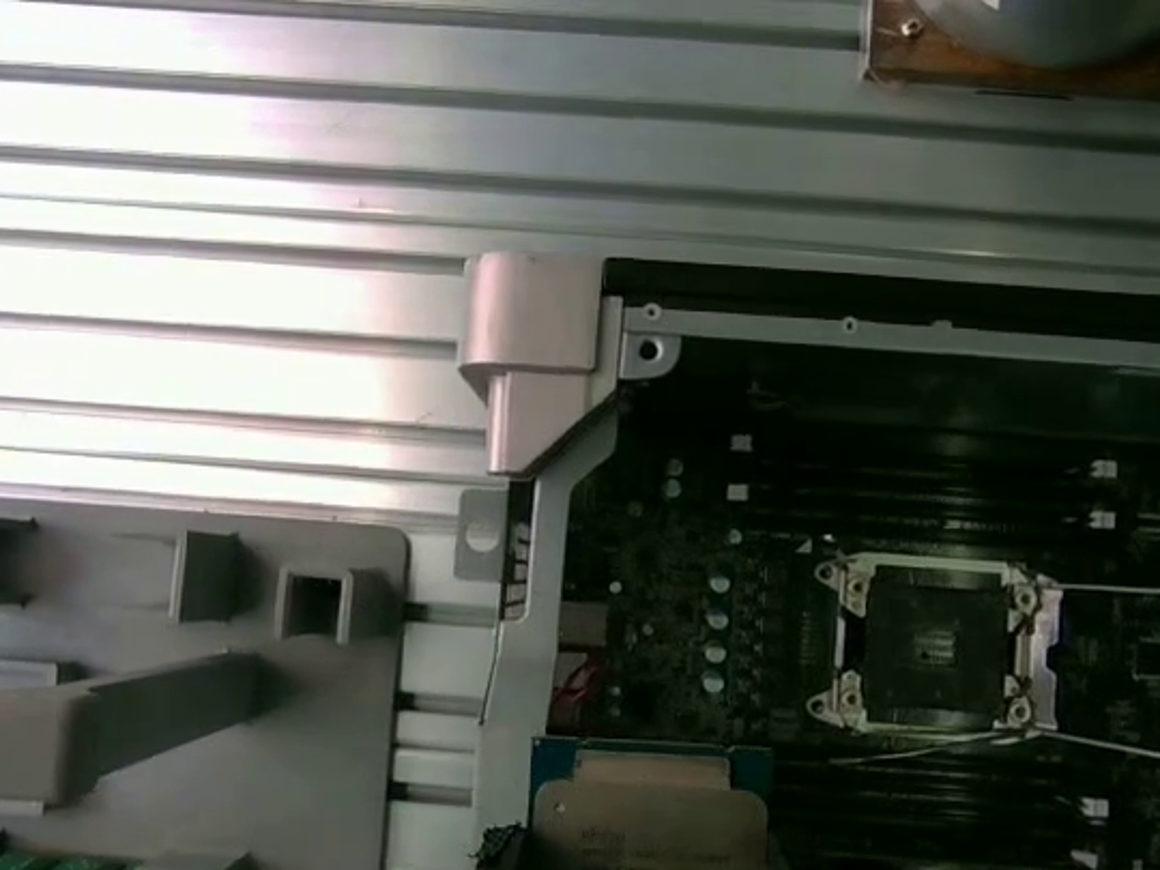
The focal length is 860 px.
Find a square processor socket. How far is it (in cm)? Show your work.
Position in the image: (931, 624)
Edge pixels: (838, 640), (1017, 647)
Size in pixels = √((1017 − 838)² + (647 − 640)²) = 179 px
Actual size ≈ 7.3 cm
Distance from the camera = focal length × actual size ÷ size in pixels = 860 × 7.3 ÷ 179 = 35.1 cm
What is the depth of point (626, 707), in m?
0.353
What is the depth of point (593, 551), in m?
0.360
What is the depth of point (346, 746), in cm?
37.4
